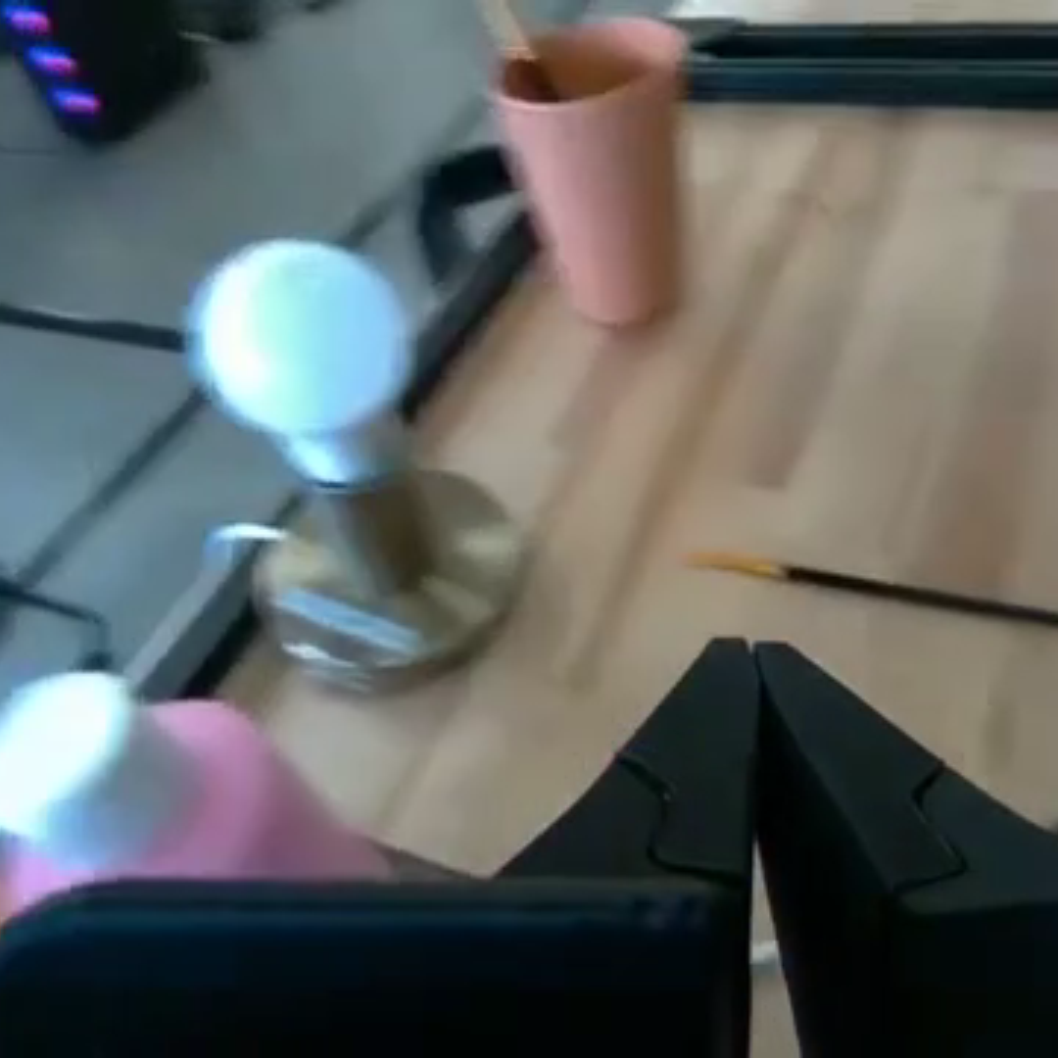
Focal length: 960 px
### Would the white cap at pixel (74, 777) make it through a 0.01m-wide passage? Answer yes or no.
no

### If I drew a straight line from the pink bottle at pixel (133, 792) to the white cap at pixel (74, 777), how long would it be in meters?
0.011

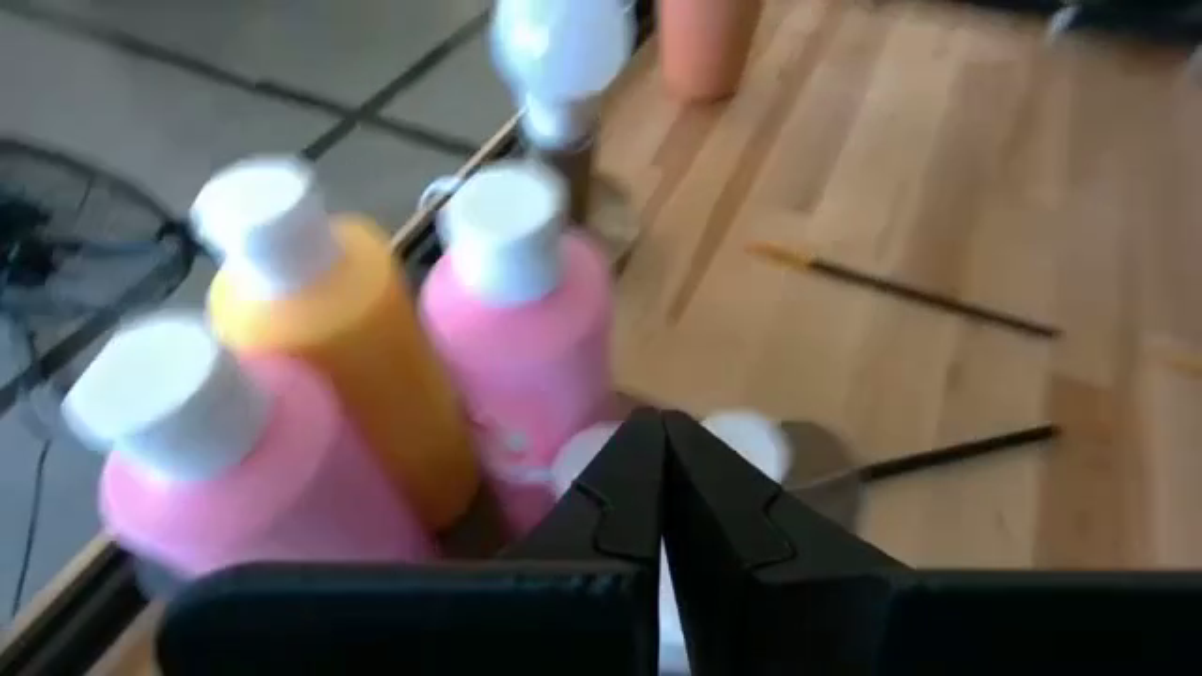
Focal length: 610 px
### If I drew a straight line from the yellow bottle at pixel (310, 301) to the pink bottle at pixel (245, 481), how long would it be in meters?
0.048

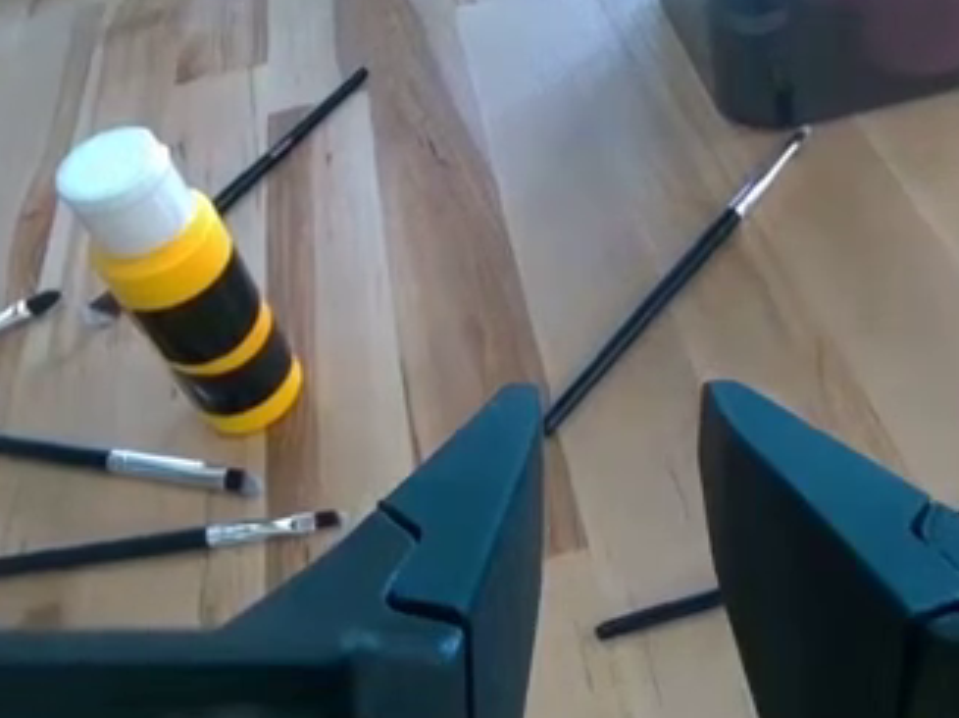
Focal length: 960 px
### If I drew a straight line from the white cap at pixel (125, 189) to the yellow striped bottle at pixel (163, 254), how long would it be in meters?
0.022

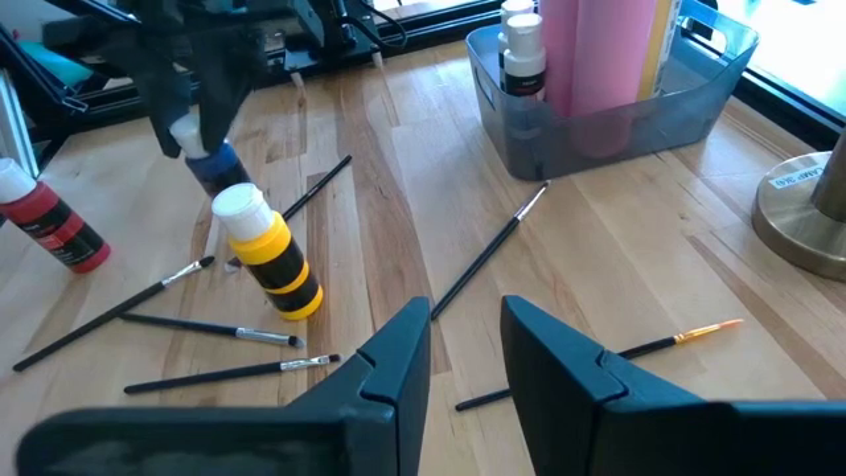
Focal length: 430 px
### If I drew a straight line from the white cap at pixel (242, 210) to the thin brush at pixel (274, 368), how long would it be in meters?
0.104

